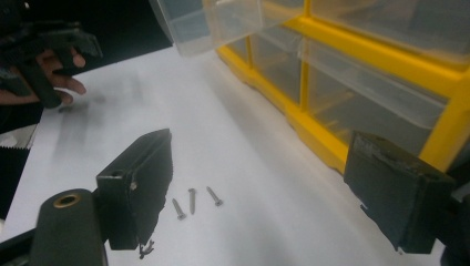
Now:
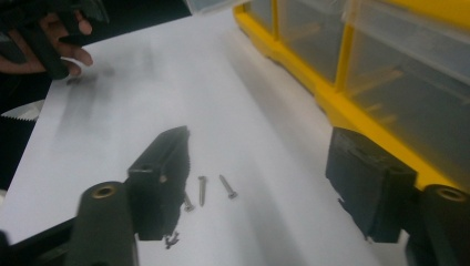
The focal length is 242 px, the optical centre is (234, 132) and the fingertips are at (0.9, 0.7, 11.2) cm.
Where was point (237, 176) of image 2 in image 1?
[221, 186]
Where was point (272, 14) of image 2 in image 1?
[246, 47]
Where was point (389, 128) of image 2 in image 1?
[344, 139]
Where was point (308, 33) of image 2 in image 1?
[278, 62]
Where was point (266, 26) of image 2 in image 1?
[242, 55]
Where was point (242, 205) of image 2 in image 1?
[227, 212]
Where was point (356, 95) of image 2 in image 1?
[317, 114]
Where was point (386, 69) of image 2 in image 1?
[340, 91]
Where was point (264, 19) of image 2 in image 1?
[240, 49]
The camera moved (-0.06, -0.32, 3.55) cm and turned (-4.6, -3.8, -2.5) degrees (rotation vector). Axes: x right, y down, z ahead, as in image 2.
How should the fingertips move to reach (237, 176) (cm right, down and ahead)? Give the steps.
Same point in image 1: (221, 186)
Lens distortion: small
Without the rotation = (221, 186) rotated by (4.6, 3.8, 2.5) degrees = (235, 166)
Disparity in y = 166 - 176 = -10 px
Pixels from centre = 166 - 132 = 34 px
Depth = (focal length * move down - pixels from centre * move ahead) / disparity = (242 * (-0.32) - 34 * 3.55) / (-10) = (-77.44 - 120.7) / (-10) = -198.14 / (-10) = 19.8 cm
Right of the camera = (x - centre x) * depth / focal length = (237 - 234) * 19.8 / 242 = 0.2 cm
Down from the camera = (y - centre y) * depth / focal length = (176 - 132) * 19.8 / 242 = 3.6 cm
Offset = (right, down, depth) - fingertips = (0.2, 3.6, 19.8) - (0.9, 0.7, 11.2) = (-0.7, 2.9, 8.6) cm
Between the fingers? no
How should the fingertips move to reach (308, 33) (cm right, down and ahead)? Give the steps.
Same point in image 1: (278, 62)
Lens distortion: small
Without the rotation = (278, 62) rotated by (4.6, 3.8, 2.5) degrees = (300, 42)
Disparity in y = 42 - 33 = 9 px, too small to triangulate
Estimated depth: about 22.9 cm
Right of the camera = (x - centre x) * depth / focal length = (308 - 234) * 22.9 / 242 = 7.0 cm
Down from the camera = (y - centre y) * depth / focal length = (33 - 132) * 22.9 / 242 = -9.4 cm
Offset = (right, down, depth) - fingertips = (7.0, -9.4, 22.9) - (0.9, 0.7, 11.2) = (6.1, -10.1, 11.7) cm
Between the fingers? no
